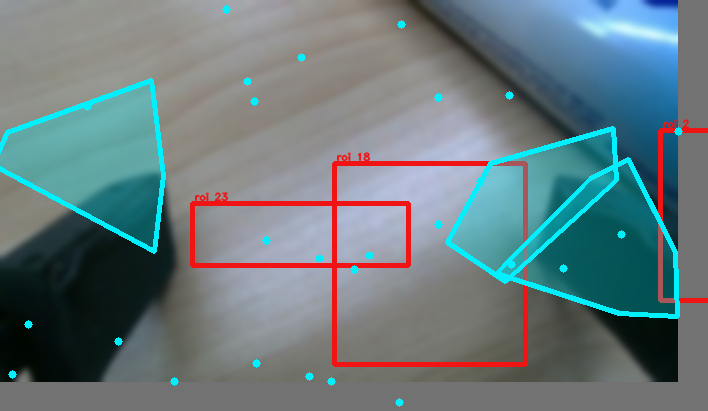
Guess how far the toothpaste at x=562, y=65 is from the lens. 9.8 cm.
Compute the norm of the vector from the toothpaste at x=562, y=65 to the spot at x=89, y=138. 13.4 cm.
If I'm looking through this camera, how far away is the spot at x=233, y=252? 9.9 cm.
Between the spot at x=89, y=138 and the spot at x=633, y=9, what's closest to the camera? The spot at x=633, y=9.
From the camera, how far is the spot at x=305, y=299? 9.5 cm.
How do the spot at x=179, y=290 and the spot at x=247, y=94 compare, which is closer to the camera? The spot at x=179, y=290.
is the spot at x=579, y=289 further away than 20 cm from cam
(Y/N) N.
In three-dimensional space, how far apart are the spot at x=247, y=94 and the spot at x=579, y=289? 10.1 cm.
